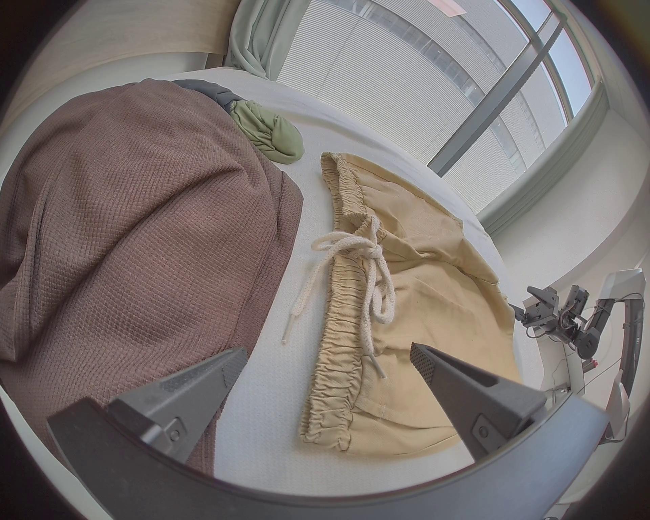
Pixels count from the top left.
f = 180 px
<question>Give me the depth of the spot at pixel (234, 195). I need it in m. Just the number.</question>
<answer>0.113</answer>
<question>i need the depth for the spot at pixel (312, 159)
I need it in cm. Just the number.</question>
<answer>24.9</answer>
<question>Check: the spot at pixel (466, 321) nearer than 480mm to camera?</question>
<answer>yes</answer>
